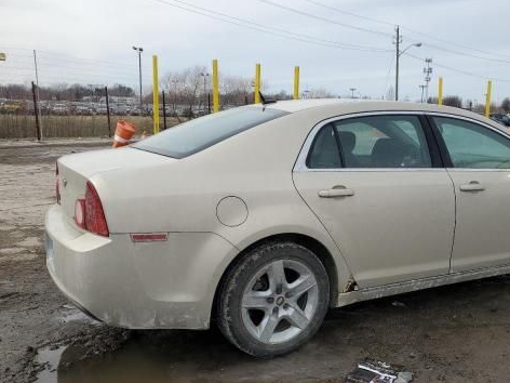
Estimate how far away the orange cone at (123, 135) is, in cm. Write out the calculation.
Endpoints: (123, 120), (123, 146)
Actual size ≈ 26.2 cm
Size in pixels = 146 − 120 = 26 px
Focal length ≈ 580 px
Depth = focal length × actual size ÷ size in pixels = 580 × 26.2 ÷ 26 = 584.5 cm
